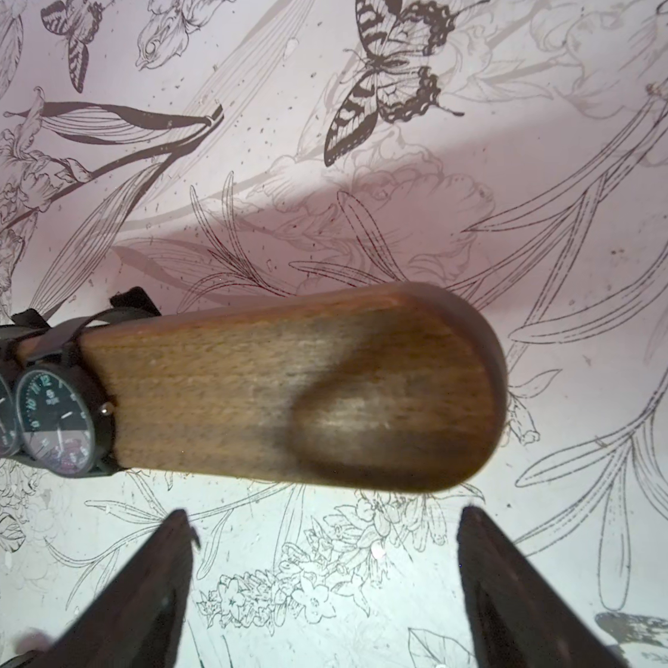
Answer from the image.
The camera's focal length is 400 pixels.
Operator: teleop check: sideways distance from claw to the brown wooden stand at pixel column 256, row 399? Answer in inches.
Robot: Roughly 0.8 in to the left.
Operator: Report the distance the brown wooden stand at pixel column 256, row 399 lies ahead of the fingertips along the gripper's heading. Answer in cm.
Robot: Looks like 2.8 cm.
